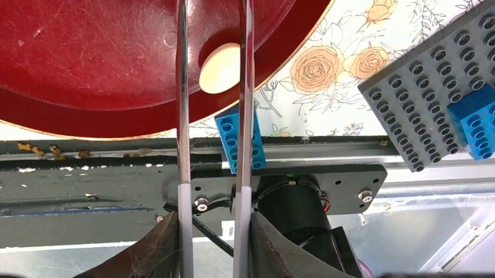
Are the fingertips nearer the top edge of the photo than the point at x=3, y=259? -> Yes.
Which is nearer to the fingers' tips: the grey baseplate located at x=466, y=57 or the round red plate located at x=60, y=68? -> Weighing the grey baseplate located at x=466, y=57 against the round red plate located at x=60, y=68, the one closer to the hand is the round red plate.
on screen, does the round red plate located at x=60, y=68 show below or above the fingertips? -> In the picture, the round red plate located at x=60, y=68 is above the fingertips.
